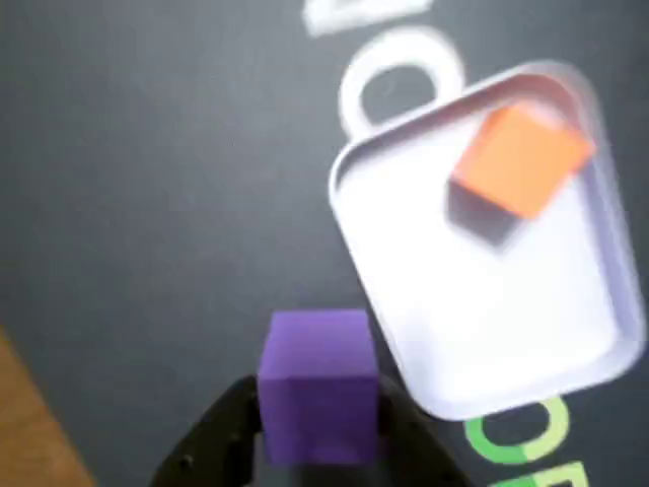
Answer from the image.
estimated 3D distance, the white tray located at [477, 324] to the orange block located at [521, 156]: 0.071 meters.
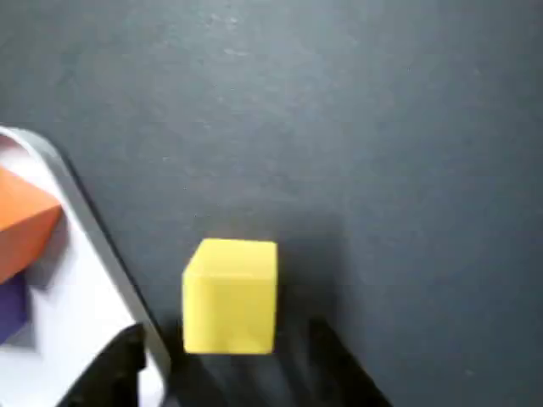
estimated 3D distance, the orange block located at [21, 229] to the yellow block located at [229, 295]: 0.058 meters.
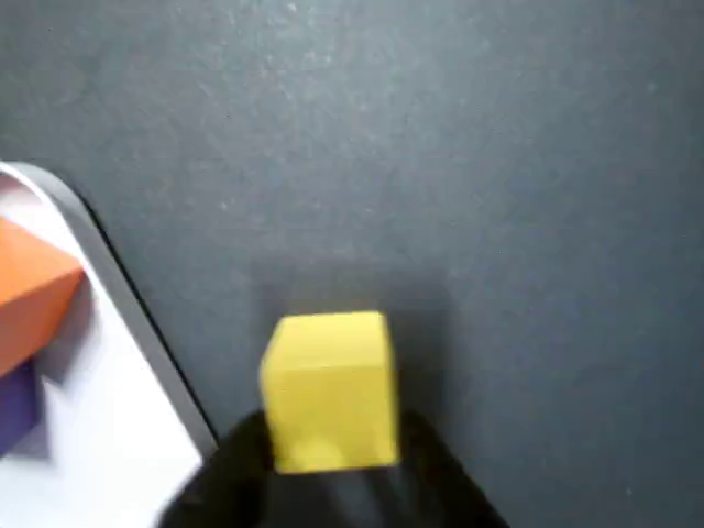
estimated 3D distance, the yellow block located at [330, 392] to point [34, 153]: 0.079 meters.
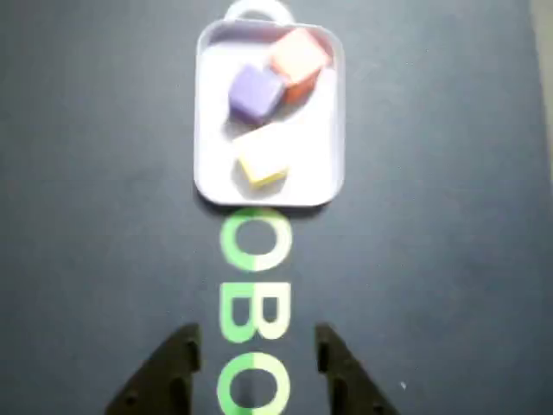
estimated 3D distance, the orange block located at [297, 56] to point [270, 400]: 0.194 meters.
